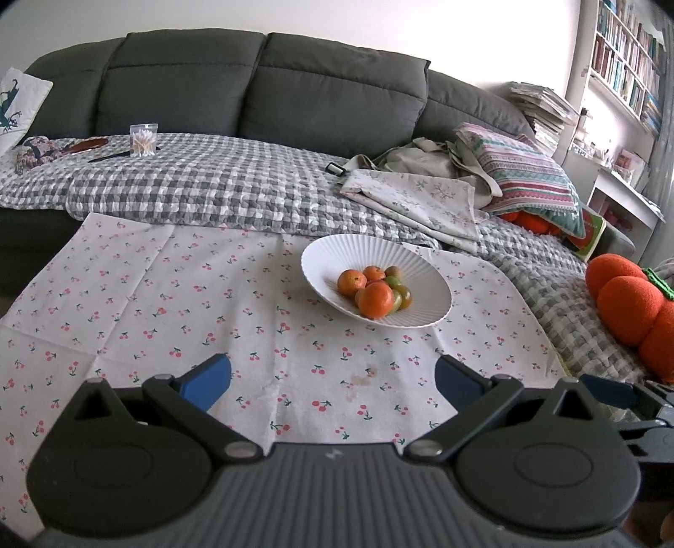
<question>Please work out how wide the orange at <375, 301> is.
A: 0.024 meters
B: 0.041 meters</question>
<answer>B</answer>
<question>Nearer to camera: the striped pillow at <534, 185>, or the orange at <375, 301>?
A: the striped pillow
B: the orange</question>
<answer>B</answer>
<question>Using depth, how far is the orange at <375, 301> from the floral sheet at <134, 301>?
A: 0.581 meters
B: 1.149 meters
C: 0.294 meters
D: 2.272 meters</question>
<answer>C</answer>
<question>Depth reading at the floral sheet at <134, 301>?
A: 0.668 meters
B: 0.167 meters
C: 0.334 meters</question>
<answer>C</answer>
